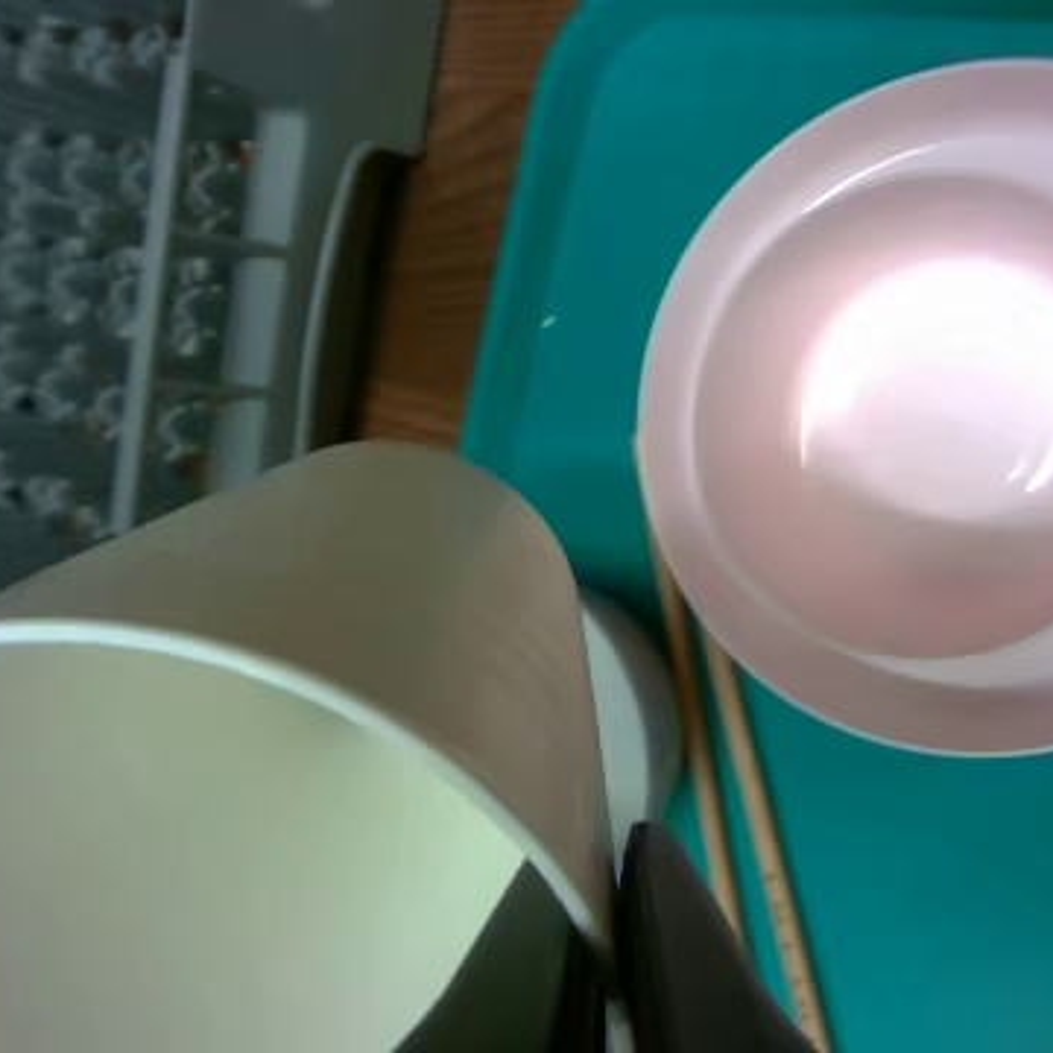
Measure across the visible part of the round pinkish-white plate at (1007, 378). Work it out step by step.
Physical size ≈ 18.4 cm
Edge pixels: (1003, 62), (1003, 753)
Size in pixels = 753 - 62 = 691 px
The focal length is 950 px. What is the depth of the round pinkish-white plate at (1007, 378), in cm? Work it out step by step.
Distance from the camera = focal length · physical size / size in pixels = 950 · 18.4 / 691 = 25.3 cm
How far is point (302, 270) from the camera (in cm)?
35.8
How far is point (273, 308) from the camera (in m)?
0.354
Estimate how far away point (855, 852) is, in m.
0.294
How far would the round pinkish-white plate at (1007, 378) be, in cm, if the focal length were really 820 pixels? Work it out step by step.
Distance from the camera = focal length · physical size / size in pixels = 820 · 18.4 / 691 = 21.8 cm
